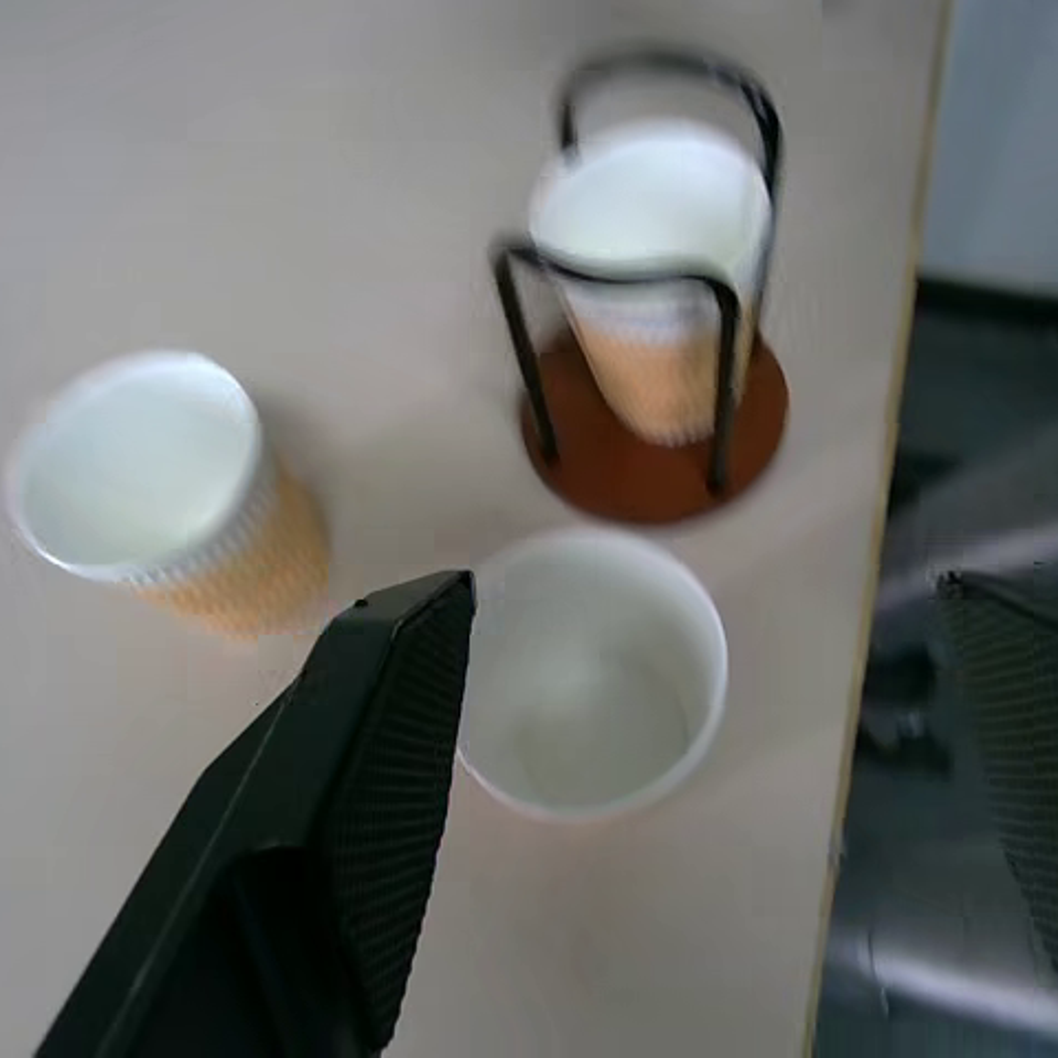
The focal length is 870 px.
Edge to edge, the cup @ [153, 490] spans 3.9 in.
